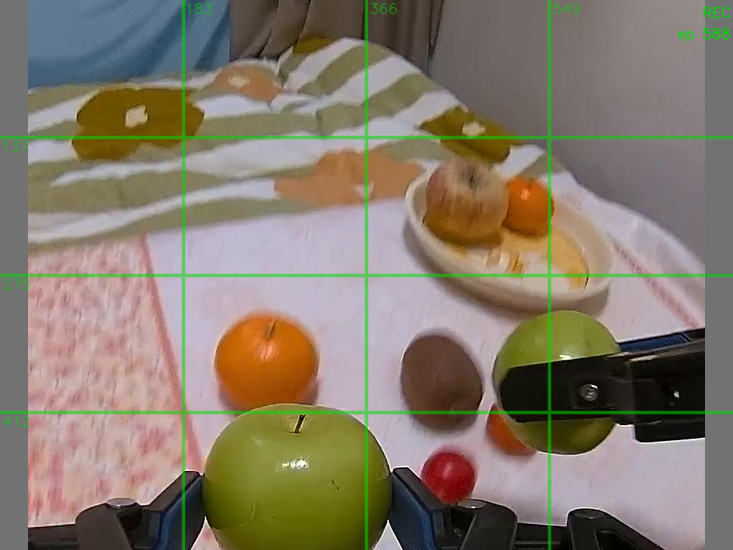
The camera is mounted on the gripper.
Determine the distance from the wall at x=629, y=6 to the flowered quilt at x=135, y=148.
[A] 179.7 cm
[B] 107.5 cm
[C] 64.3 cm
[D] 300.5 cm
[B] 107.5 cm
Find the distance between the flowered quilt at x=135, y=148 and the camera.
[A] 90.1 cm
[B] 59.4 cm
[A] 90.1 cm
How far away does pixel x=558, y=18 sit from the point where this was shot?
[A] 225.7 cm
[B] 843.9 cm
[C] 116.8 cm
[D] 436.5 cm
[C] 116.8 cm
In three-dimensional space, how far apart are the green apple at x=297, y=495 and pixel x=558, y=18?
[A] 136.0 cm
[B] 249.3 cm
[A] 136.0 cm
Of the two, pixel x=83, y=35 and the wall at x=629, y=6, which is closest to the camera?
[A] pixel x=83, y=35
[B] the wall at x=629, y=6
[B] the wall at x=629, y=6
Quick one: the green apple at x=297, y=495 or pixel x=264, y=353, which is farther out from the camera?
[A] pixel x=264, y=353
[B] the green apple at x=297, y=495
[A] pixel x=264, y=353
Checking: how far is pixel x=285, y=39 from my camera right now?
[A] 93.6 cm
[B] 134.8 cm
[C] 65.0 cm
[B] 134.8 cm
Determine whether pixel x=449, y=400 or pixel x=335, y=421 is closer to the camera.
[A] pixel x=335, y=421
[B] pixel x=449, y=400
[A] pixel x=335, y=421
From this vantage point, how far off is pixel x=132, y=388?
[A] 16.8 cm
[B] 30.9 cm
[B] 30.9 cm
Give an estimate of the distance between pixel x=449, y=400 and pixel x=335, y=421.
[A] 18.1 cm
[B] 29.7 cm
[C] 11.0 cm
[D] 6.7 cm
[A] 18.1 cm
